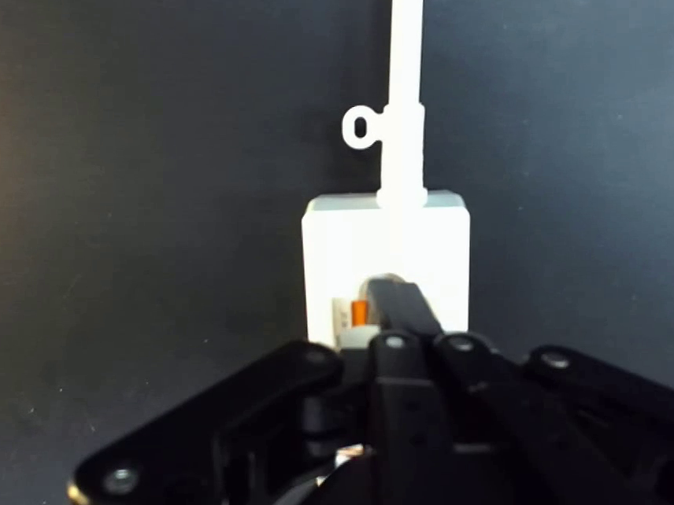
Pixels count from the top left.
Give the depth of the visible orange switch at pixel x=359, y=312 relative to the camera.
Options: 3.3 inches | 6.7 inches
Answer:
6.7 inches
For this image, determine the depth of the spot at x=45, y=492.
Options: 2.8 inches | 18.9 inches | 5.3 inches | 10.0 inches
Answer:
10.0 inches
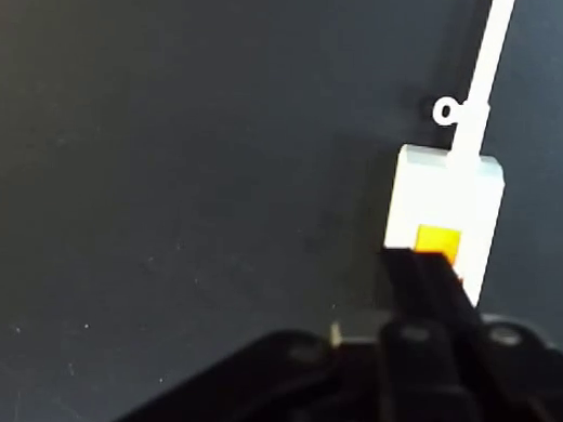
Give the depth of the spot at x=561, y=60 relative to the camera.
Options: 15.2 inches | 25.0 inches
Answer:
15.2 inches
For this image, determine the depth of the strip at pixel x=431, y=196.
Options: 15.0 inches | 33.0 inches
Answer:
15.0 inches
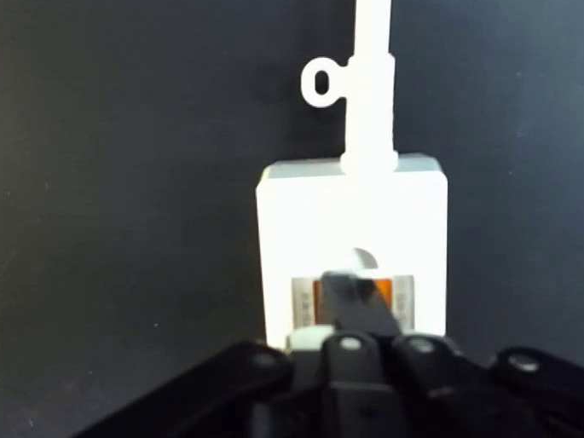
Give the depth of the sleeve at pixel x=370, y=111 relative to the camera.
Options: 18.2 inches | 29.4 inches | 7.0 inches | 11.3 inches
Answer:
7.0 inches
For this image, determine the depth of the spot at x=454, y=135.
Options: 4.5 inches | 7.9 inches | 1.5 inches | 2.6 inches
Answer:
7.9 inches
